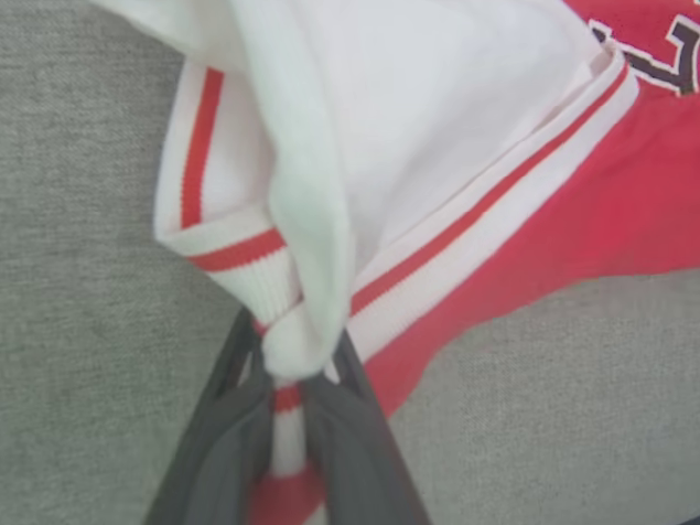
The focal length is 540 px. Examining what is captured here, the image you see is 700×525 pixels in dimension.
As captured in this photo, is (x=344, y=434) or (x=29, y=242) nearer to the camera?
(x=344, y=434)

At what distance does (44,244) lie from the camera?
13.1cm

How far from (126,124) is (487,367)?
0.131 m

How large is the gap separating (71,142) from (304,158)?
0.090m

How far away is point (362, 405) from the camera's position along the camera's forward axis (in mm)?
76

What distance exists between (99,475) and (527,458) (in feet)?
0.450

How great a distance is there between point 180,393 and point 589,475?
0.151 m

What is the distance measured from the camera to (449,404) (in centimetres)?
17.4

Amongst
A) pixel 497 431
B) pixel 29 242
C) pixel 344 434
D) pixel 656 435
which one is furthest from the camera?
pixel 656 435

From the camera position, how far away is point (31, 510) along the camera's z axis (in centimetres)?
13.0

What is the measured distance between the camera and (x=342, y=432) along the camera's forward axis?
0.238ft

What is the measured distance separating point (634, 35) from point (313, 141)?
0.166 meters

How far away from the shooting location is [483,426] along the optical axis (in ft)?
0.590

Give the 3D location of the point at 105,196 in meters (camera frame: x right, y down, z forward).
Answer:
(-0.064, -0.017, 0.136)

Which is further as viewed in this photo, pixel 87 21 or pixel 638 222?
pixel 638 222

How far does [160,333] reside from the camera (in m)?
0.142

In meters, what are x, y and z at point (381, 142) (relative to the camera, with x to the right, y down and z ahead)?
(0.005, -0.020, 0.090)

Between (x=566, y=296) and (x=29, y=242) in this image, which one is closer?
(x=29, y=242)

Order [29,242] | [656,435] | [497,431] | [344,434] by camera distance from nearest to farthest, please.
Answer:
[344,434]
[29,242]
[497,431]
[656,435]

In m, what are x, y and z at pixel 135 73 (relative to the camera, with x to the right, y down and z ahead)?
(-0.057, -0.050, 0.139)

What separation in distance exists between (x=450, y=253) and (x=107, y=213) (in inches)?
3.43

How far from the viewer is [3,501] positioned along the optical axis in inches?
5.01

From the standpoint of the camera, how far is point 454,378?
0.571 feet
